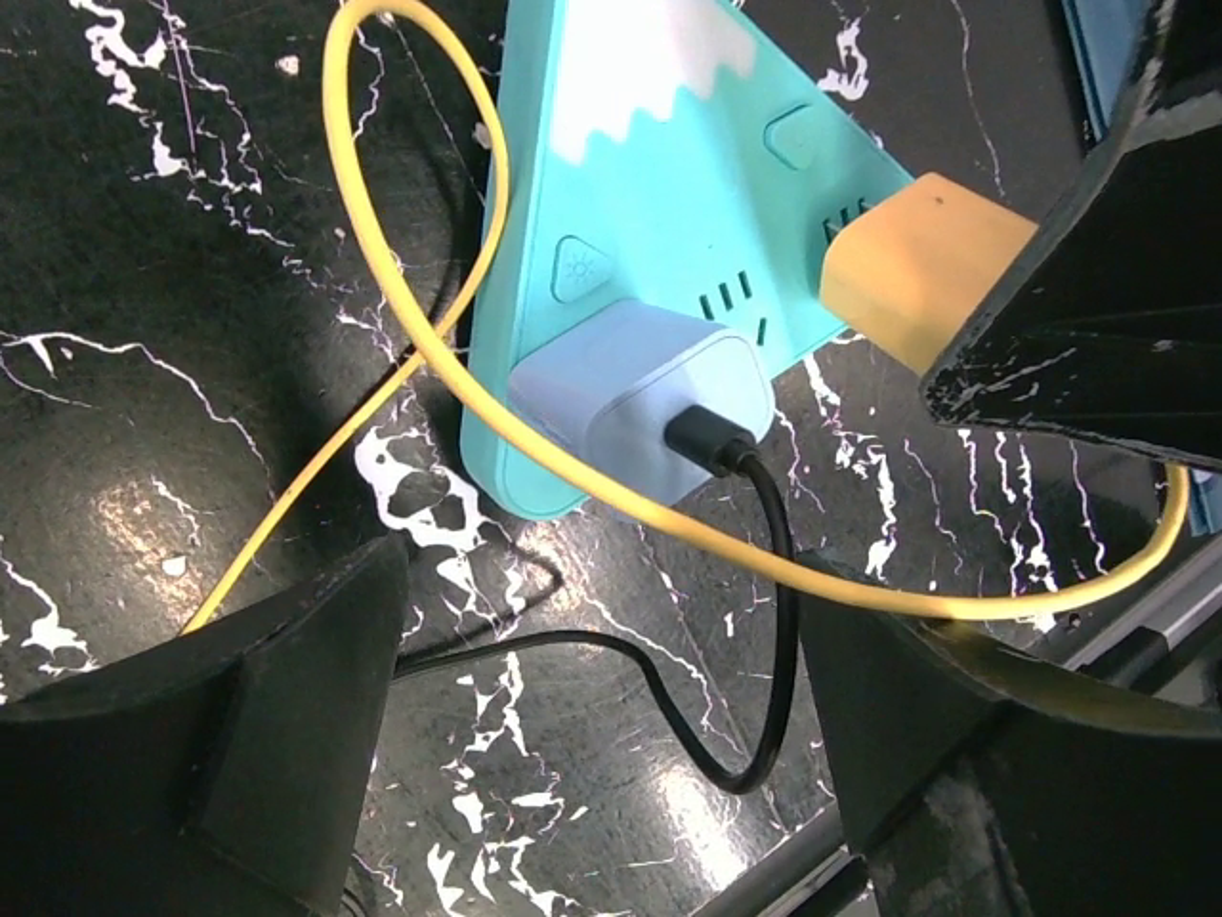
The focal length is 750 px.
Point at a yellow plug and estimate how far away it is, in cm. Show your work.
Pixel: (909, 268)
Opposite edges: (860, 332), (969, 191)
Apparent span = sqrt((969 - 860)^2 + (332 - 191)^2) = 178 px
Physical span: about 4.2 cm
Depth = focal length * physical span / apparent span = 750 * 4.2 / 178 = 17.7 cm
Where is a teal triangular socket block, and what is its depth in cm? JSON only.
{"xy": [690, 176], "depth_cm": 17.8}
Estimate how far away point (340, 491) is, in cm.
19.7
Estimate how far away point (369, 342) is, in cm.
19.4
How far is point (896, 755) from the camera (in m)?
0.10
